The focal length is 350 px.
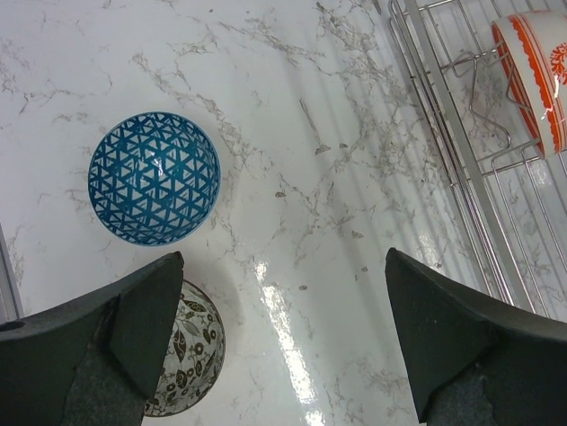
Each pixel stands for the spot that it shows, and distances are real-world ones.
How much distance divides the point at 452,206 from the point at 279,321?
0.664ft

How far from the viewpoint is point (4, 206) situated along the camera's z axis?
37.2 cm

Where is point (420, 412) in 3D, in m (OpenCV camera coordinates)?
(0.044, 0.064, 0.111)

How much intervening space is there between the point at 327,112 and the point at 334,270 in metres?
0.16

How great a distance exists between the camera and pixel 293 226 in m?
0.35

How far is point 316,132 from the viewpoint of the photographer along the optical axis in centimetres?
35.6

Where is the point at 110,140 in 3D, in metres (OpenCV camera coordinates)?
(-0.153, -0.064, 0.312)

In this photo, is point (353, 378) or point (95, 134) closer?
point (353, 378)

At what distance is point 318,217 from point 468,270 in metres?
0.15

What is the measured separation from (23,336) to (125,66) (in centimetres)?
38.2

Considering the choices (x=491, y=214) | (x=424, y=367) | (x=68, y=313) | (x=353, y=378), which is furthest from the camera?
(x=353, y=378)

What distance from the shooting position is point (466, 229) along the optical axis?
338 millimetres

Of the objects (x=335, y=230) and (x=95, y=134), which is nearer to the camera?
(x=335, y=230)

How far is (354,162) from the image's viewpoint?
35.1cm

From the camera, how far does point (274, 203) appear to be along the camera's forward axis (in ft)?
1.16

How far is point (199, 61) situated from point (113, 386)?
1.150ft

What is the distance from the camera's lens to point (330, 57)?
362 mm

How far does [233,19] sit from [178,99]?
0.10 metres

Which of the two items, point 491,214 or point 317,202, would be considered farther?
point 317,202

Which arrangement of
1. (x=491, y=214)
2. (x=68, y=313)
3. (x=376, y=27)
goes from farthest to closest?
1. (x=376, y=27)
2. (x=491, y=214)
3. (x=68, y=313)

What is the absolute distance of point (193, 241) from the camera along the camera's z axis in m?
0.35

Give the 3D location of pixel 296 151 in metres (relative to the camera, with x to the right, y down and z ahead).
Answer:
(0.014, -0.062, 0.356)

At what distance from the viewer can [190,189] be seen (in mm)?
349
